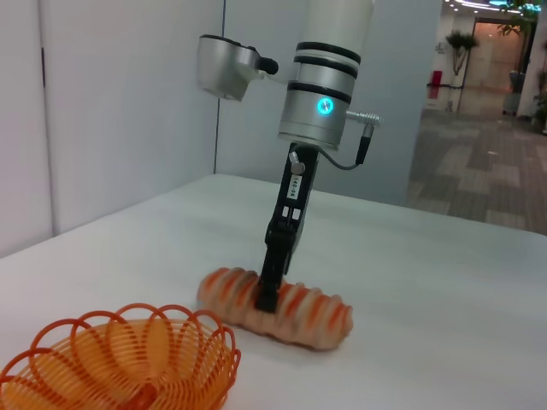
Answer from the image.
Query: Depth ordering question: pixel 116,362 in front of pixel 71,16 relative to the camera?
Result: Yes
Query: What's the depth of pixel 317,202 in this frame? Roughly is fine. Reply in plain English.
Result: The distance between the lens and pixel 317,202 is 0.86 metres.
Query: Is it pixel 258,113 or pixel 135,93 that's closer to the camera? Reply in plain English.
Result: Looking at pixel 258,113 and pixel 135,93, what sits nearer the lens is pixel 135,93.
